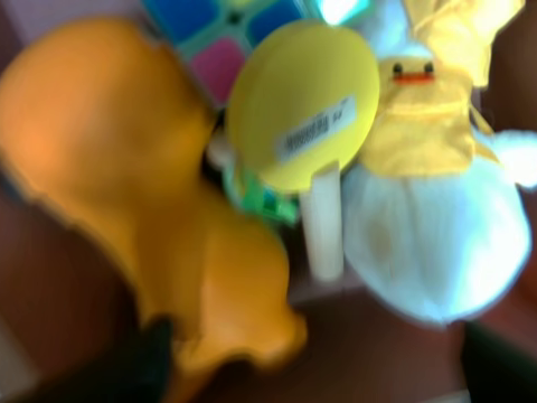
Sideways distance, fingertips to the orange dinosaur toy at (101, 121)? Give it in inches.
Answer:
2.4 to the left
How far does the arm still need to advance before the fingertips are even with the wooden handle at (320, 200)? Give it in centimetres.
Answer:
3.5
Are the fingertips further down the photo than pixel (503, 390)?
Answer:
no
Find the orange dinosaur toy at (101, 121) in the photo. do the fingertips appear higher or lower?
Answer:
lower
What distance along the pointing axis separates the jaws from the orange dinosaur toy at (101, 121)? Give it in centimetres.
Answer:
3.1
